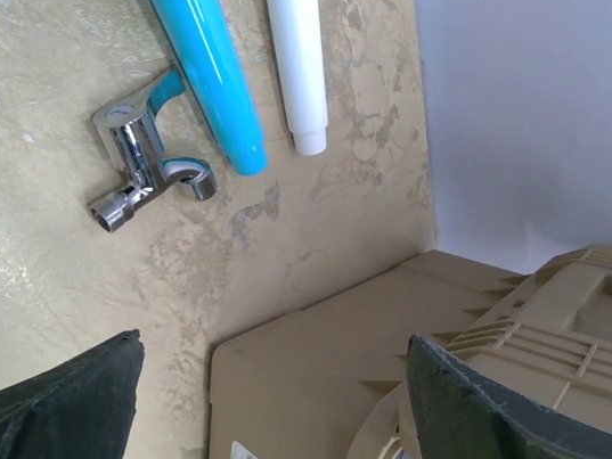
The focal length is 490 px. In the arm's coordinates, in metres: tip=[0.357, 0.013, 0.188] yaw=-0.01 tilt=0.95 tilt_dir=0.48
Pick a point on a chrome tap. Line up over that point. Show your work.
Chrome tap: at (124, 121)
Going straight down, the gripper lands at: (12, 212)
Gap right in the picture ~ 0.054 m
Gap up in the picture ~ 0.042 m
Picture right, in the arm's axes = (cos(yaw), sin(yaw)) = (cos(-0.01), sin(-0.01)) = (1.000, -0.010)
Picture up, in the arm's axes = (-sin(yaw), cos(yaw)) = (0.010, 1.000)
Move = gap right * picture right + gap up * picture up = 0.054 * (1.000, -0.010) + 0.042 * (0.010, 1.000) = (0.054, 0.041) m
Goal = tip + move = (0.357, 0.013) + (0.054, 0.041) = (0.411, 0.054) m
Distance to move = sqrt(0.054**2 + 0.041**2) = 0.068 m
Lined up before moving (within 0.02 m)? 0.068 >= 0.02, so no
